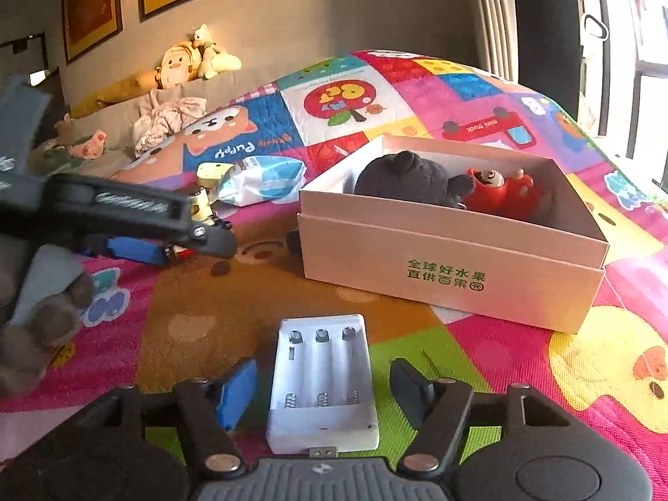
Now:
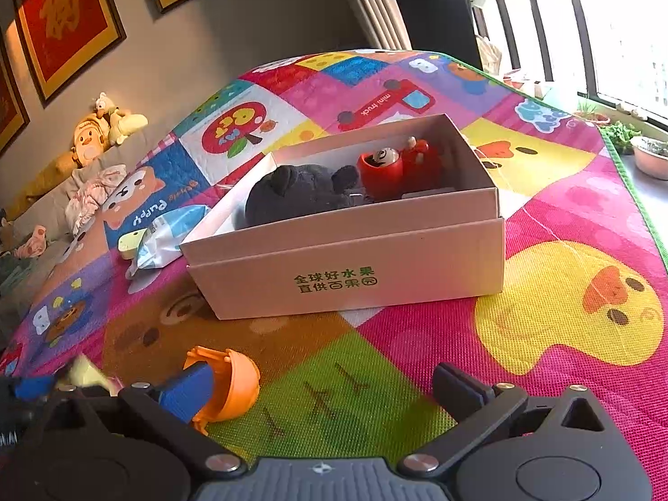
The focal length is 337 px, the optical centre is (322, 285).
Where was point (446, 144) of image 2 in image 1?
[549, 187]
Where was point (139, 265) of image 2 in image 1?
[220, 196]
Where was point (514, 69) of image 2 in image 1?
[600, 135]
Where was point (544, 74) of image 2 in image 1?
[626, 150]
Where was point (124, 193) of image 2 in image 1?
[211, 124]
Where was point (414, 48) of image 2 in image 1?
[522, 83]
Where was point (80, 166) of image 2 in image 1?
[160, 87]
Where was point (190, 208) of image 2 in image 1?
[286, 160]
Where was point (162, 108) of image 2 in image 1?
[256, 58]
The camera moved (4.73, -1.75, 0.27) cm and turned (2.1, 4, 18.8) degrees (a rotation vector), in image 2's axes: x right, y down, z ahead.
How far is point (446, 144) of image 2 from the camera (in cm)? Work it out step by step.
In image 1: (549, 187)
Lens distortion: too large to triangulate
Estimated depth ≈ 28.1 cm
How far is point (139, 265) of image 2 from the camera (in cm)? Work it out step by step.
In image 1: (220, 196)
Lens distortion: too large to triangulate
Estimated depth ≈ 32.9 cm
